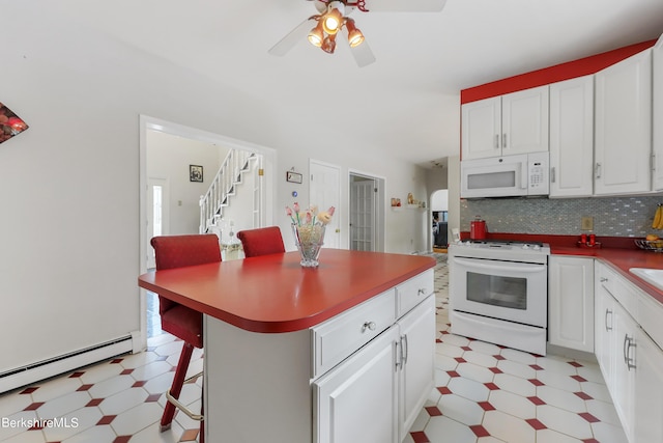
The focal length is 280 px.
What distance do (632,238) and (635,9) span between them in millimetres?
1738

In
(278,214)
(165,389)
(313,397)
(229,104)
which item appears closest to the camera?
(313,397)

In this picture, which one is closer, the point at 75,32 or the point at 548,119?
the point at 75,32

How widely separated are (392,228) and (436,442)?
5.23 meters

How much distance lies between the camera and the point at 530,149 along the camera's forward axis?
102 inches

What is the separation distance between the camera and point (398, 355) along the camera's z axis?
1262 millimetres

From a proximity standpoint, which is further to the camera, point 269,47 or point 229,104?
point 229,104

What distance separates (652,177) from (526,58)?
136cm

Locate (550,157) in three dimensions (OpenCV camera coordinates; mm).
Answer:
(1963, -575, 2521)

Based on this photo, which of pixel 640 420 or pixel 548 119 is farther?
pixel 548 119

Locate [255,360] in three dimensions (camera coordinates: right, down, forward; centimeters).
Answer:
(-24, 44, 90)

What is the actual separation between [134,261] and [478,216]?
3427 millimetres

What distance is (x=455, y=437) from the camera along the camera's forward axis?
4.85ft

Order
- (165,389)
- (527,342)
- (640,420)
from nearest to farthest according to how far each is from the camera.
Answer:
1. (640,420)
2. (165,389)
3. (527,342)

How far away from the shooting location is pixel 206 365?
41.3 inches

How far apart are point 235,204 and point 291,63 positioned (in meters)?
2.86

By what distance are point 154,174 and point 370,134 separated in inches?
180

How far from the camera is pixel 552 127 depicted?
2500mm

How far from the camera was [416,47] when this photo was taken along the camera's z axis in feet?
7.78

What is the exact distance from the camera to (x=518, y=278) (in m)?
2.39

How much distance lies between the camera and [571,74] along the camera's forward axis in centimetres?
254

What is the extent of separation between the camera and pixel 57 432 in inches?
59.3

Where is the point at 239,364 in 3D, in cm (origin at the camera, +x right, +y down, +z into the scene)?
(-31, 48, 94)
